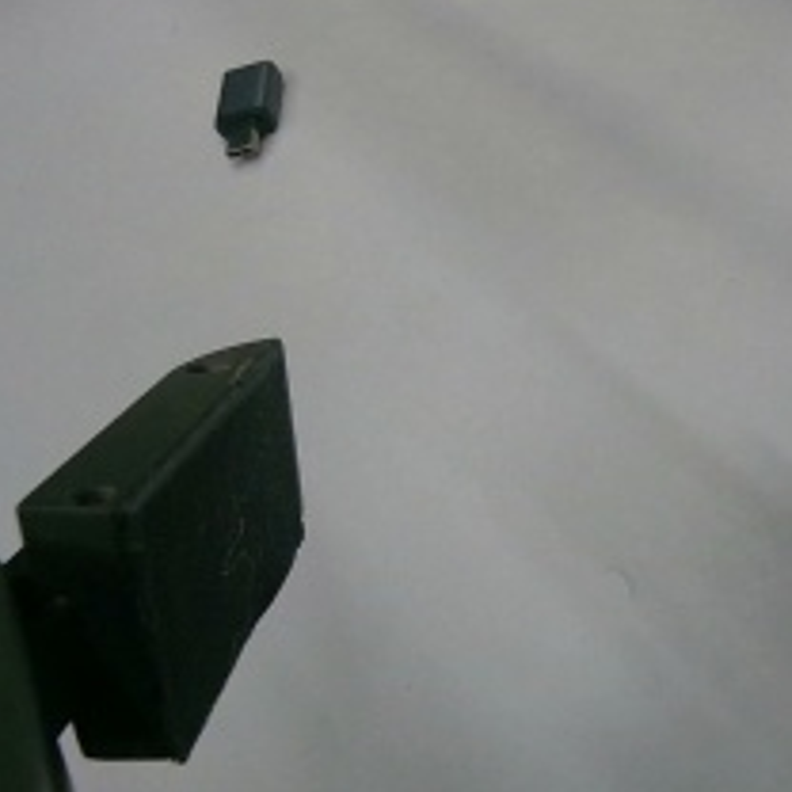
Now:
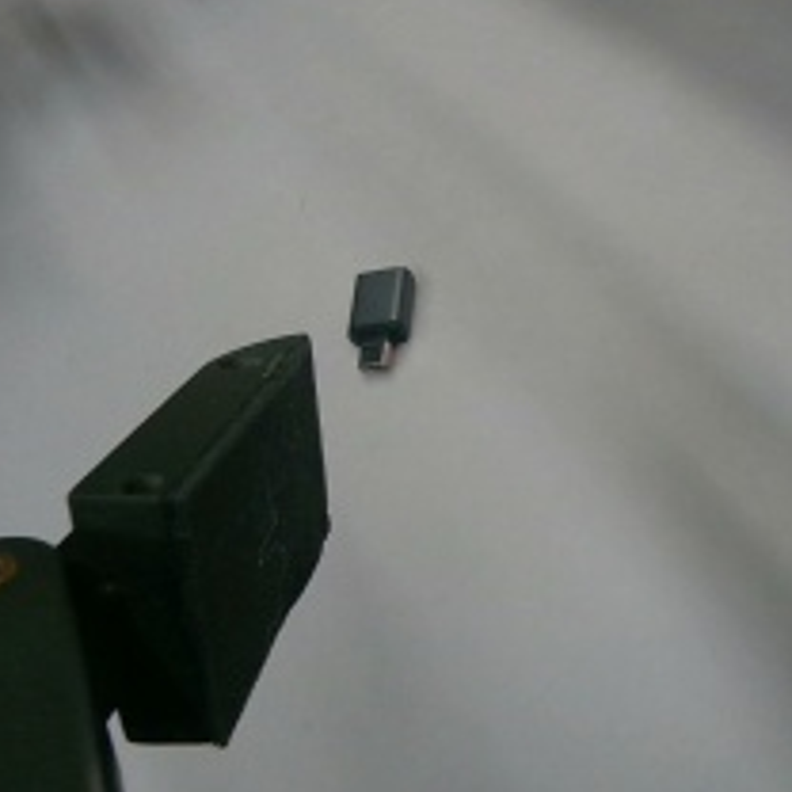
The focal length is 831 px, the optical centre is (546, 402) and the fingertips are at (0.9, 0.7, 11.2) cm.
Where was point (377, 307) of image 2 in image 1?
[242, 98]
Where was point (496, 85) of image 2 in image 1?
out of view
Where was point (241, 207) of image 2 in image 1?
[114, 42]
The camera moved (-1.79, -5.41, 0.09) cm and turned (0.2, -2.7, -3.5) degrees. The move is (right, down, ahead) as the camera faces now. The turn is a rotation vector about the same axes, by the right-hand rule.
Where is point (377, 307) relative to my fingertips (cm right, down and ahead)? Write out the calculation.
Same point in image 1: (242, 98)
Lens distortion: small
With the camera's turn undone = (242, 98) rotated by (-0.2, 2.7, 3.5) degrees = (305, 89)
Disparity in y = 89 - 307 = -218 px
Pixels from centre = 89 - 402 = -313 px
Depth = (focal length * move down - pixels from centre * move ahead) / disparity = (831 * (-5.41) - (-313) * 0.09) / (-218) = (-4495.71 - (-28.17)) / (-218) = -4467.54 / (-218) = 20.5 cm
Right of the camera = (x - centre x) * depth / focal length = (377 - 546) * 20.5 / 831 = -4.2 cm
Down from the camera = (y - centre y) * depth / focal length = (307 - 402) * 20.5 / 831 = -2.3 cm
From the fingertips = (right, down, depth) - fingertips = (-4.2, -2.3, 20.5) - (0.9, 0.7, 11.2) = (-5.1, -3.0, 9.3) cm
Is that point where the fingertips would close? no
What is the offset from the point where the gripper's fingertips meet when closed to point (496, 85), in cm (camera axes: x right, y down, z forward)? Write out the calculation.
Same point in image 1: out of view, so can't triangulate
Depth: about 23.7 cm
Right of the camera = (x - centre x) * depth / focal length = (496 - 546) * 23.7 / 831 = -1.4 cm
Down from the camera = (y - centre y) * depth / focal length = (85 - 402) * 23.7 / 831 = -9.0 cm
From the fingertips = (right, down, depth) - fingertips = (-1.4, -9.0, 23.7) - (0.9, 0.7, 11.2) = (-2.3, -9.7, 12.5) cm
Is that point where the fingertips would close? no
